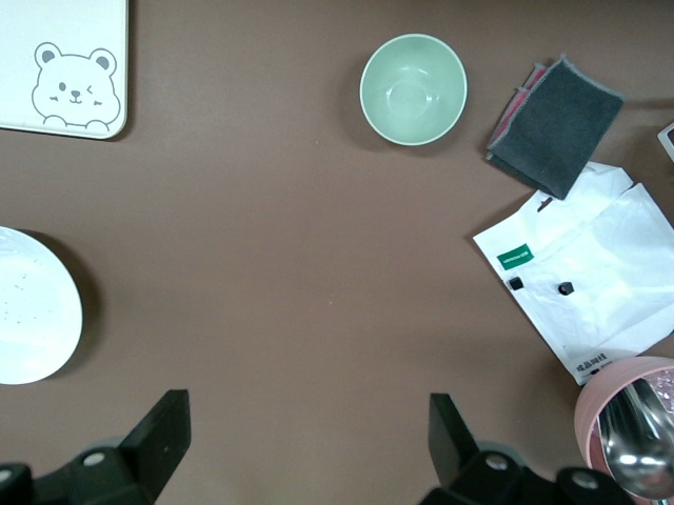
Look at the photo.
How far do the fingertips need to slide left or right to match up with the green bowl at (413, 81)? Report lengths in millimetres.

right by 104

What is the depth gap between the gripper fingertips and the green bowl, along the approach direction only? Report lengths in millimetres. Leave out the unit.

361

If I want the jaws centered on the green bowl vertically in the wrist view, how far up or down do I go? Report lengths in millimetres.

up by 231

